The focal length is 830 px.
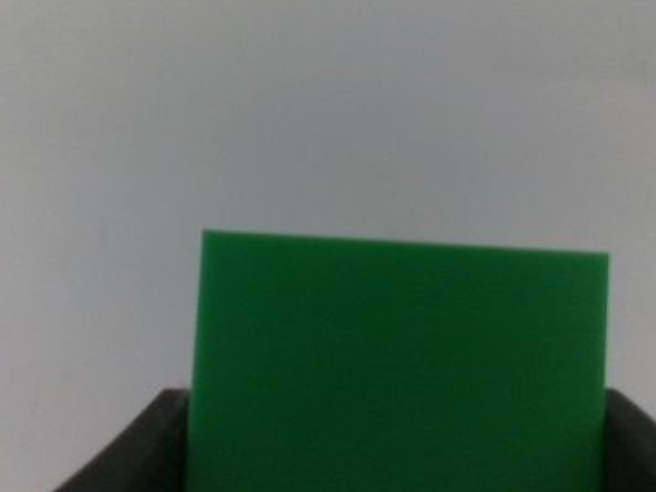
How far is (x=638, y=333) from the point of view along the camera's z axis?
287 millimetres

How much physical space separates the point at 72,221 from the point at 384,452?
0.723 feet

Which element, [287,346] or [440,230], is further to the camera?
[440,230]

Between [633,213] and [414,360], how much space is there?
213 mm

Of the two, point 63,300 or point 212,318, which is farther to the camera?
point 63,300

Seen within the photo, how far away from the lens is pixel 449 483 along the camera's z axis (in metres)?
0.104

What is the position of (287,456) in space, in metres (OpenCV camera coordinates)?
(-0.005, 0.026, 0.104)

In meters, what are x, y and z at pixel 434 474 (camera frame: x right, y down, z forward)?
(0.013, 0.028, 0.104)

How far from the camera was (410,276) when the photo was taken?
106 mm

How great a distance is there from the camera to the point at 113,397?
0.952 ft

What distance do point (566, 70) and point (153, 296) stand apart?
0.553 ft

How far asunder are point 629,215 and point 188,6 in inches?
6.95

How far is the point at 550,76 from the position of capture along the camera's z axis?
29.8cm

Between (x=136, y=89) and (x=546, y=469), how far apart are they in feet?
0.776

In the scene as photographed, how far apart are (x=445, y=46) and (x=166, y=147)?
0.108 metres

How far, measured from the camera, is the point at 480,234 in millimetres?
293

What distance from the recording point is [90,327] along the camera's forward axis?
29.3cm

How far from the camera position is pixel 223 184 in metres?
0.298

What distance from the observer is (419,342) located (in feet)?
0.344

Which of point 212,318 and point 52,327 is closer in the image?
point 212,318

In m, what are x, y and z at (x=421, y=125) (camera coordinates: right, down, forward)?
(0.034, -0.043, 0.298)
